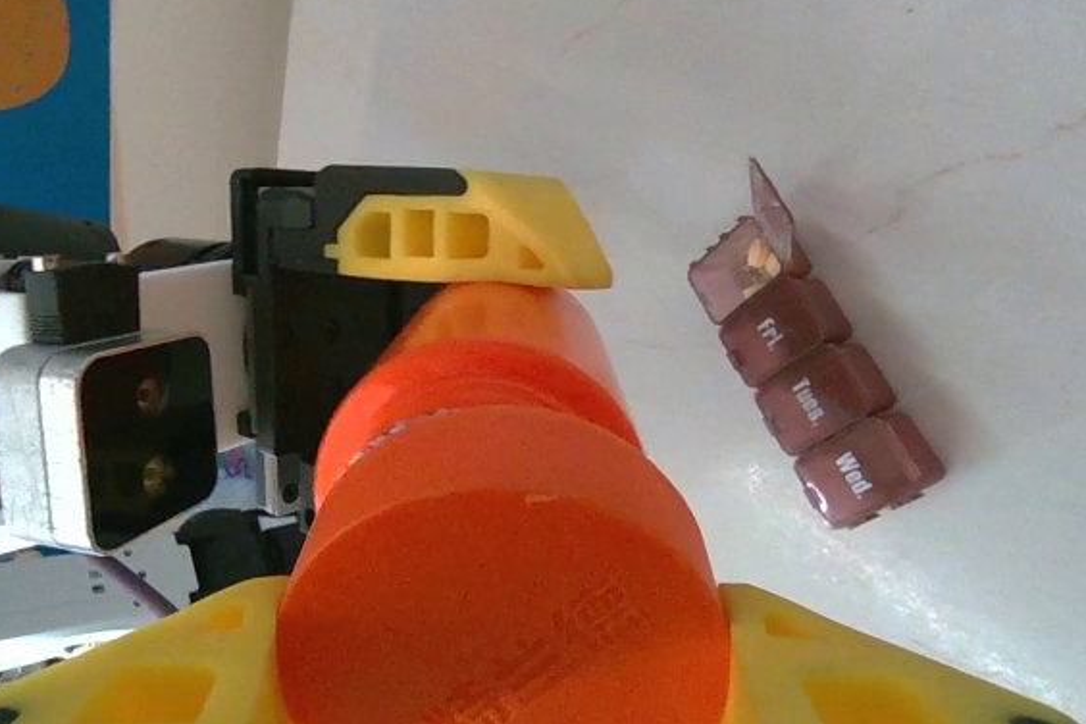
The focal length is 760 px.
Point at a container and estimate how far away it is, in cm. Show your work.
Position in the image: (823, 414)
Edge pixels: (767, 421), (877, 366)
Size in pixels = √((877 − 767)² + (421 − 366)²) = 123 px
True size ≈ 4.2 cm
Distance = focal length × true size ÷ size in pixels = 760 × 4.2 ÷ 123 = 26.0 cm
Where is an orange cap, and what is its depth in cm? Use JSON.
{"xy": [503, 653], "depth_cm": 7.9}
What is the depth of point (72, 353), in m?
0.15
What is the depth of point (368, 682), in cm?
8.0
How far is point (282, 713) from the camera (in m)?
0.08
